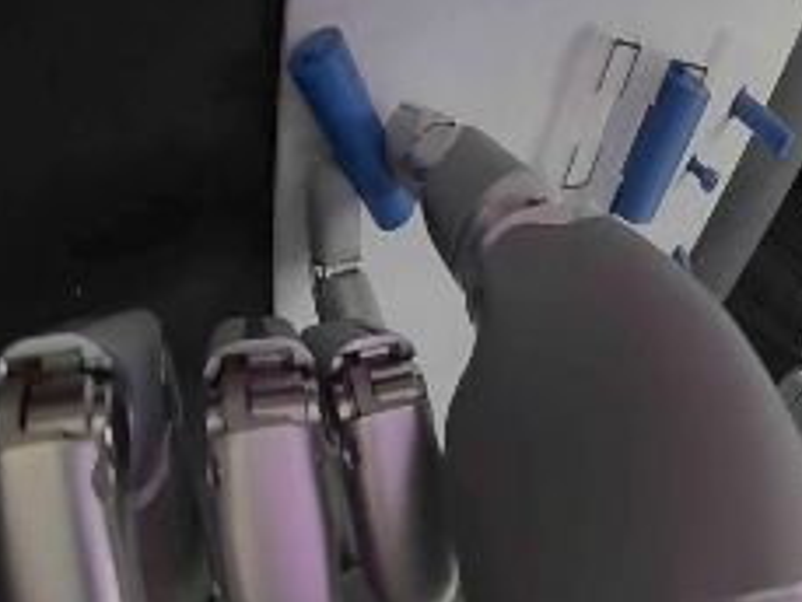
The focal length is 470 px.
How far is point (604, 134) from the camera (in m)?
0.189
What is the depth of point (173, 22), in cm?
8.5
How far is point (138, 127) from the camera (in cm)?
9.2
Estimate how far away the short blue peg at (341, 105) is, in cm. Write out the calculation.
True span ≈ 5.4 cm
Edge pixels: (307, 36), (402, 227)
Span in the image = √((402 - 307)² + (227 - 36)²) = 213 px
Distance = focal length × true span / span in the image = 470 × 5.4 / 213 = 11.9 cm
